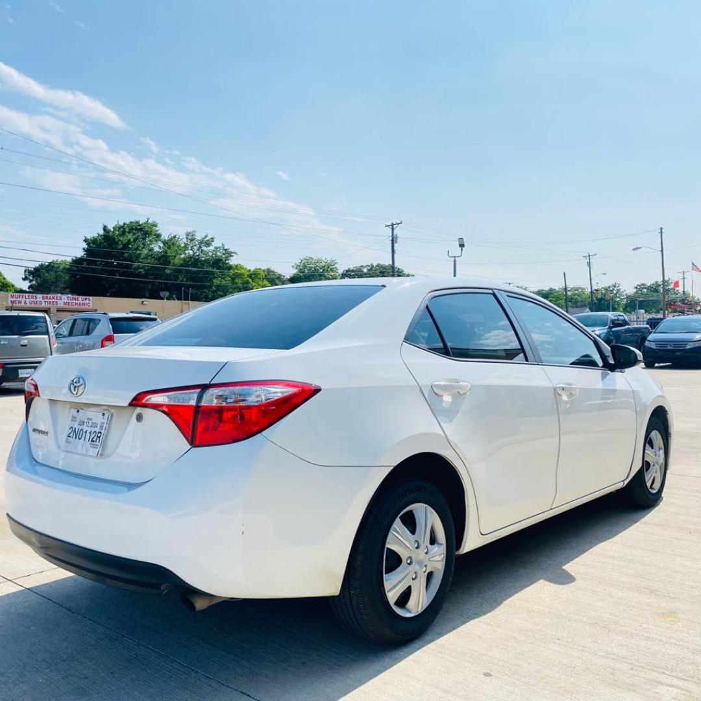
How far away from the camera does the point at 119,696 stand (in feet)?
8.22

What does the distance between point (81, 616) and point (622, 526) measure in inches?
131

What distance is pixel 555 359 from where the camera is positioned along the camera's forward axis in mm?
3969

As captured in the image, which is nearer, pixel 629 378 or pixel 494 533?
pixel 494 533

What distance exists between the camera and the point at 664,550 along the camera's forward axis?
4023 mm

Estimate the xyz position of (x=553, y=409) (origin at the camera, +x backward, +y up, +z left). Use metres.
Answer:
(-3.67, -0.31, -1.09)

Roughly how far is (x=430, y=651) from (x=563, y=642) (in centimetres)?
57

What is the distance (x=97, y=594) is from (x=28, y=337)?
1160 cm

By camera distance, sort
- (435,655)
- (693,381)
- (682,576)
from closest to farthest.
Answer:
(435,655) < (682,576) < (693,381)

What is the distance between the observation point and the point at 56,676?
8.71ft

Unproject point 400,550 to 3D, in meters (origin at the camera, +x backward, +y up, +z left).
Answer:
(-2.79, -0.81, -0.20)

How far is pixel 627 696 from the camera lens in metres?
2.47

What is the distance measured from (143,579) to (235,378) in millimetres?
760

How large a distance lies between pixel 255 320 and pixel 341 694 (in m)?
1.59

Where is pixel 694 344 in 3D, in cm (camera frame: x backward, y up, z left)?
(-1870, 15, -939)

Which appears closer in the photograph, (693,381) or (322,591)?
(322,591)

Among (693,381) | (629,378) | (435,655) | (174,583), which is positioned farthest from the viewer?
(693,381)

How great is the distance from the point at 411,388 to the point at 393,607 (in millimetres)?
882

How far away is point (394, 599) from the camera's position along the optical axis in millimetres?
2754

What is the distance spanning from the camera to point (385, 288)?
3215 millimetres

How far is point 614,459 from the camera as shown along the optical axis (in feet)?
14.0

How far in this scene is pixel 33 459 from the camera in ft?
9.67

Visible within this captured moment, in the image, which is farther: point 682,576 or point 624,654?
point 682,576
